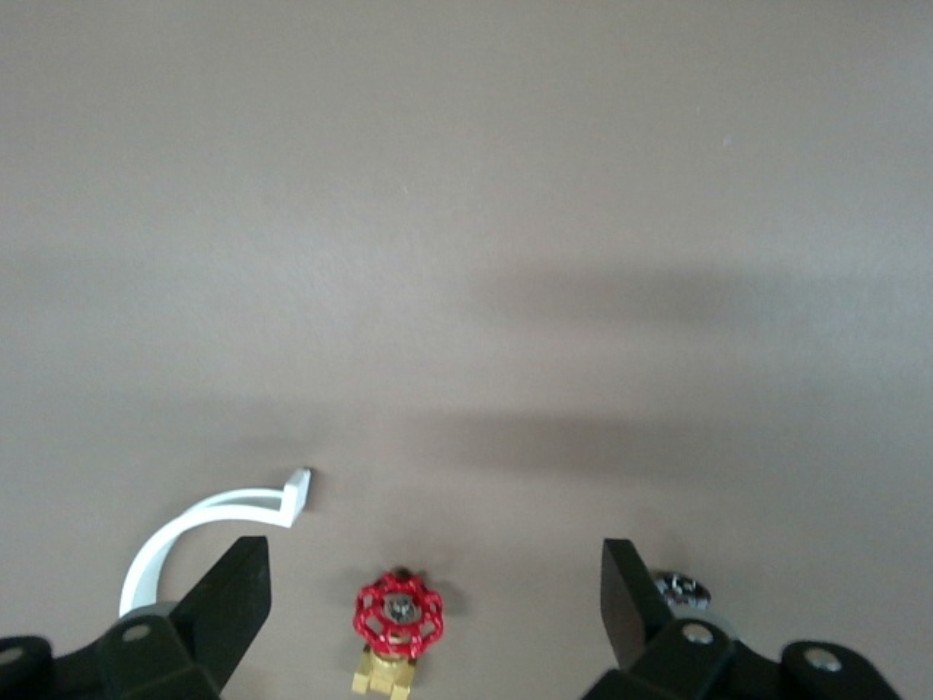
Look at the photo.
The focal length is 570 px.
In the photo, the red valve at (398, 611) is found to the left of the gripper.
